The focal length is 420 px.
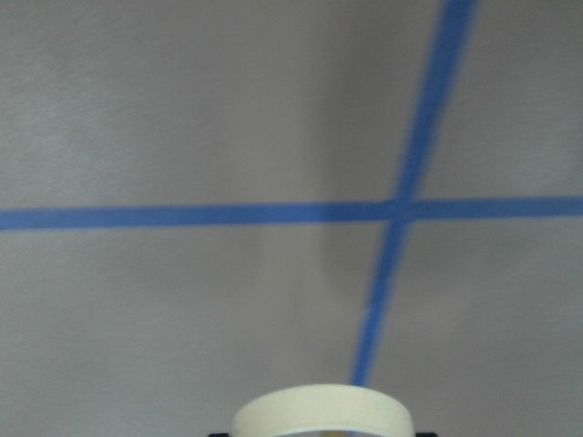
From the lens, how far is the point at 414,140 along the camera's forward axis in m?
0.16

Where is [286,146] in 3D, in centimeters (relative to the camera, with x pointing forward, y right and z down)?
(15.7, -0.2, -2.8)

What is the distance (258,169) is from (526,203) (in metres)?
0.12

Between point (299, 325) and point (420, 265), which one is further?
point (299, 325)

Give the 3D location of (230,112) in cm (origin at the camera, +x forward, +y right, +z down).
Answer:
(14.8, -2.1, -3.8)

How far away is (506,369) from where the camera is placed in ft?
0.82

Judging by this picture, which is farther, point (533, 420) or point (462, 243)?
point (533, 420)

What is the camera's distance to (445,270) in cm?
20.0

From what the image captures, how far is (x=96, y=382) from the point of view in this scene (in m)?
0.24

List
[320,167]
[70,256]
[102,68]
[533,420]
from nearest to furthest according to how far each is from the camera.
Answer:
[102,68]
[320,167]
[70,256]
[533,420]

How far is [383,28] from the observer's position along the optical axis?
0.14 meters

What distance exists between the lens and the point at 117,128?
5.92 inches

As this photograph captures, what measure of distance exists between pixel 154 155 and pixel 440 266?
13.6cm

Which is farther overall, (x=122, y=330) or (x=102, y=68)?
(x=122, y=330)

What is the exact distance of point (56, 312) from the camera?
8.05 inches

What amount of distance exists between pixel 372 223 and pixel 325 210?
0.02m

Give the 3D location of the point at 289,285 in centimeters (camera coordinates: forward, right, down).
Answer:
(20.0, -0.1, 3.1)

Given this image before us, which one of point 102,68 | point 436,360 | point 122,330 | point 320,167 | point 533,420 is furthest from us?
point 533,420

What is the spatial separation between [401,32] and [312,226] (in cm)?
8.2

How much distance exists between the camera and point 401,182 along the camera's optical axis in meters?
0.17

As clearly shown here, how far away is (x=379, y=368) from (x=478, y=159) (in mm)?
138

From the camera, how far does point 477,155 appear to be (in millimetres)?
163

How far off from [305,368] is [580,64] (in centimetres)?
19.3
